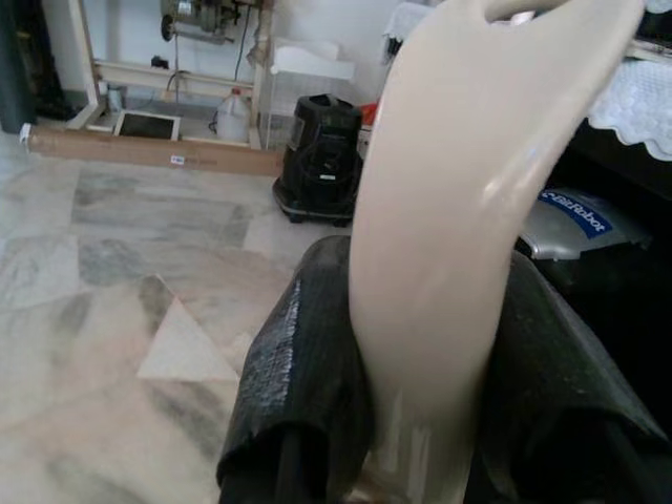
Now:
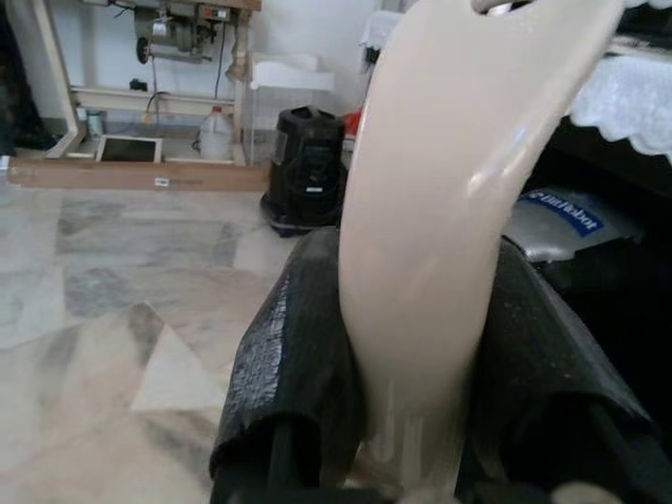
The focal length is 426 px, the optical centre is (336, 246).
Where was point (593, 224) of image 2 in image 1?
[602, 226]
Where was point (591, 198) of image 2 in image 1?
[602, 202]
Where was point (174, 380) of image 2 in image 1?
[180, 351]
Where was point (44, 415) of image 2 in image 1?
[55, 374]
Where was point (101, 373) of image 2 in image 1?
[110, 339]
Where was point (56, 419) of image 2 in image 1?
[66, 379]
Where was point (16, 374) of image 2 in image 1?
[30, 333]
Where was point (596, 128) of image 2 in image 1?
[613, 131]
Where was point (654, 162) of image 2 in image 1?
[667, 167]
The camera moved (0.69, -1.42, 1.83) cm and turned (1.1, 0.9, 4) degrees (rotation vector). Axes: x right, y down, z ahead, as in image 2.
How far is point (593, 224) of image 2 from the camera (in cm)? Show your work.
Match in image 1: (602, 226)
Lens distortion: small
With the camera's turn undone = (602, 226) rotated by (-1.1, -0.9, -4) degrees = (591, 216)
Parallax in y = 216 − 224 = -8 px, too small to triangulate
Depth ≈ 73.1 cm
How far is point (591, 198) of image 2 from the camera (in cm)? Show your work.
Match in image 1: (602, 202)
Lens distortion: small
With the camera's turn undone = (602, 202) rotated by (-1.1, -0.9, -4) degrees = (589, 193)
Parallax in y = 193 − 198 = -5 px, too small to triangulate
Depth ≈ 77.9 cm
